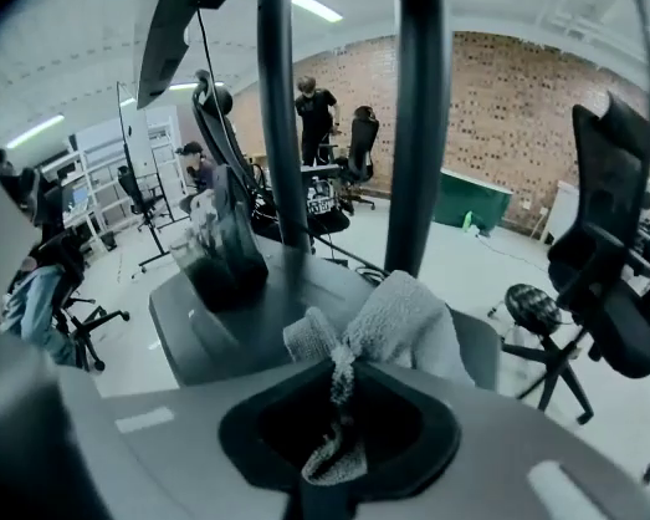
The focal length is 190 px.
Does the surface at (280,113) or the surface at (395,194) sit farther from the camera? The surface at (280,113).
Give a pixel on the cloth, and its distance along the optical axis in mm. (402,321), 96 mm
